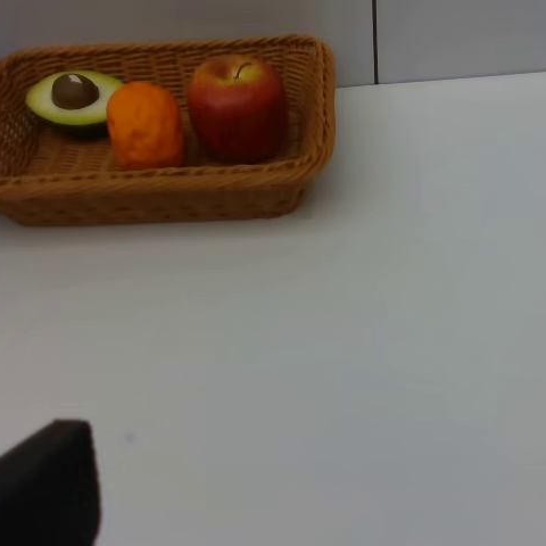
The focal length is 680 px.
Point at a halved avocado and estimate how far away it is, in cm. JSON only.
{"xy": [69, 101], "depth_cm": 58.3}
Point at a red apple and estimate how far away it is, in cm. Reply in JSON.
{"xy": [236, 96], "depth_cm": 53.1}
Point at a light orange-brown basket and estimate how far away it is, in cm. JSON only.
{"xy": [49, 179], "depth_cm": 49.7}
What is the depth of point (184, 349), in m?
0.466
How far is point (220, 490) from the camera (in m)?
0.394
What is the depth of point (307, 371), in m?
0.447
